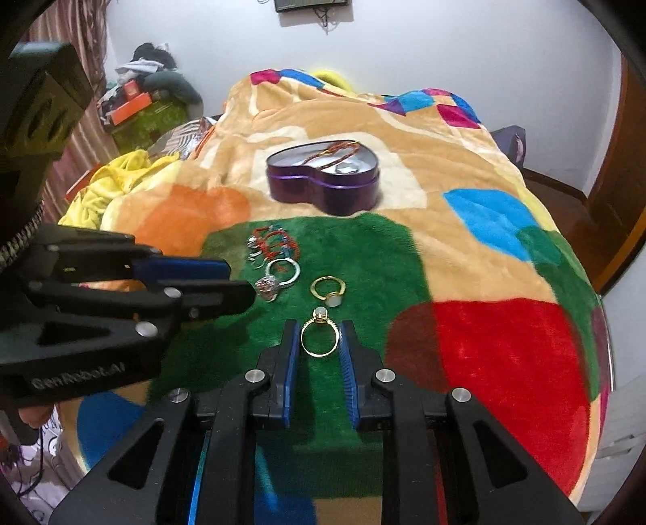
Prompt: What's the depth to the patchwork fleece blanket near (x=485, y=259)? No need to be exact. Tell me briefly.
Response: Around 139 millimetres.

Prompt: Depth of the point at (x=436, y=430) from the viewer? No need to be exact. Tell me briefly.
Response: 61 millimetres from the camera.

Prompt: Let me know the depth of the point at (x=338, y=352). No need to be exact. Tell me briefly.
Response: I'd estimate 118 millimetres.

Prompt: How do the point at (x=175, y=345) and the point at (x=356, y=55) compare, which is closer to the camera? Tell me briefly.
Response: The point at (x=175, y=345), by the look of it.

